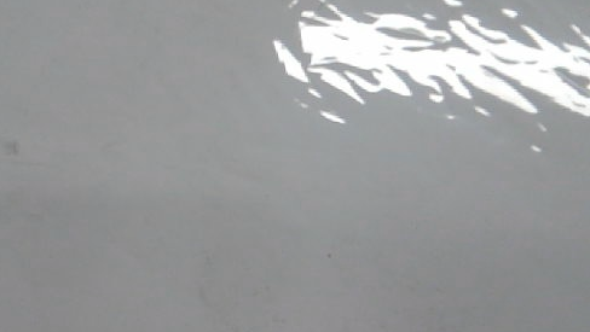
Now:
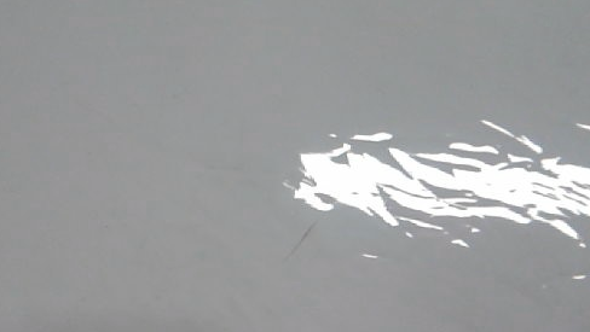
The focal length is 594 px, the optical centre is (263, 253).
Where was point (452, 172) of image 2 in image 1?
out of view
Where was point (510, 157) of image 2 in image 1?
out of view
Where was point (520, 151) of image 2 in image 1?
out of view
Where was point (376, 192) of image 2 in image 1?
out of view
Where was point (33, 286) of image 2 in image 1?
out of view
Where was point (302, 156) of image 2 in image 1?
out of view
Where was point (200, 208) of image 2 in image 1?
out of view
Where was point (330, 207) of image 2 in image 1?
out of view
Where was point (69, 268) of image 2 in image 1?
[31, 28]
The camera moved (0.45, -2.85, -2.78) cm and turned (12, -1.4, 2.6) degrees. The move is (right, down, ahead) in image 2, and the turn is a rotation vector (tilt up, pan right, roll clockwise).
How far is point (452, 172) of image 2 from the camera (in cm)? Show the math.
In image 1: out of view, so can't triangulate
Depth by eye ≈ 21.2 cm
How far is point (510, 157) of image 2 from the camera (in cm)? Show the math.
In image 1: out of view, so can't triangulate
Depth by eye ≈ 21.3 cm
